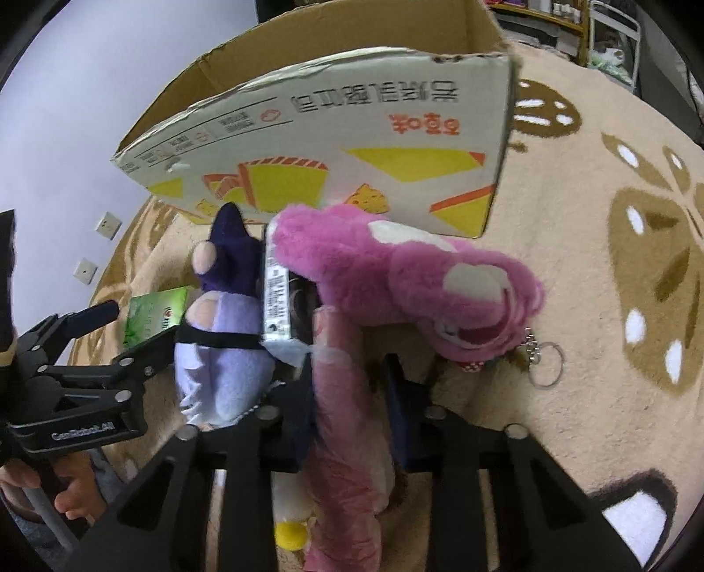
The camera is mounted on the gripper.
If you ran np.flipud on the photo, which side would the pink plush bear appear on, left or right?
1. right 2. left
1
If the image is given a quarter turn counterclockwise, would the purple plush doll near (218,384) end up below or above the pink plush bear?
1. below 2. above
1
